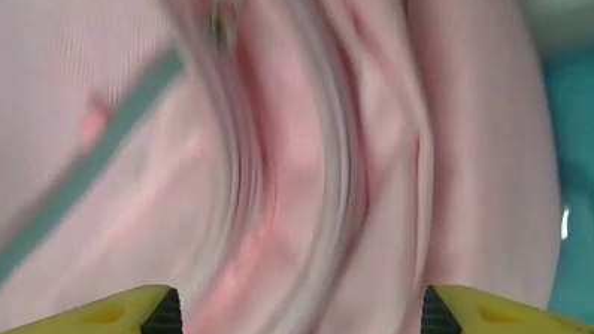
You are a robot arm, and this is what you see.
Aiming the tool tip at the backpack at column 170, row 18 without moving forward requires 1.5 inches left and 0.7 inches up.
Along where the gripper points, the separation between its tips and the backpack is 3.8 inches.
